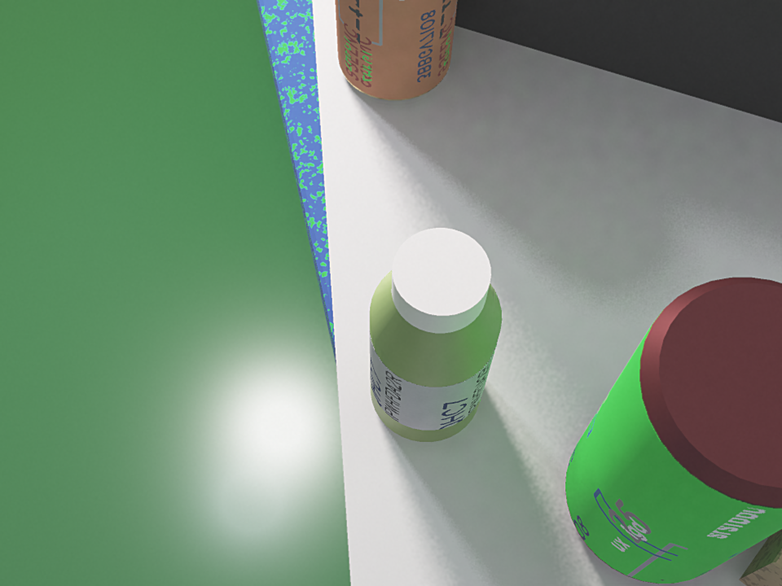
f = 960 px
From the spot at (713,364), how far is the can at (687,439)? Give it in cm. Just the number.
2.3
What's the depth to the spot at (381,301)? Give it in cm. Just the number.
31.1
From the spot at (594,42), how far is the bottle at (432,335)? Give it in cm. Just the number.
20.8
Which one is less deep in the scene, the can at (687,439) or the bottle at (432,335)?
can
